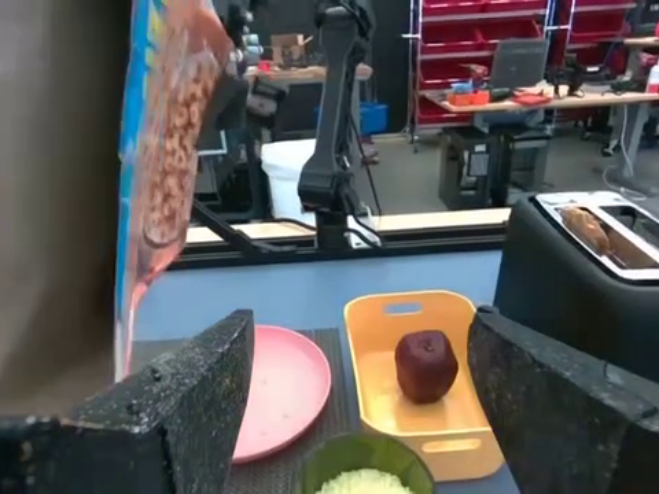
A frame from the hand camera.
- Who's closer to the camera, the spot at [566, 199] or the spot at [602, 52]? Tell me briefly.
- The spot at [566, 199], I think.
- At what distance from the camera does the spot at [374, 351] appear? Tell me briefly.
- Around 53.4 cm.
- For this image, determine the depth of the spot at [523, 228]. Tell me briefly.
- The spot at [523, 228] sits about 48.6 cm away.
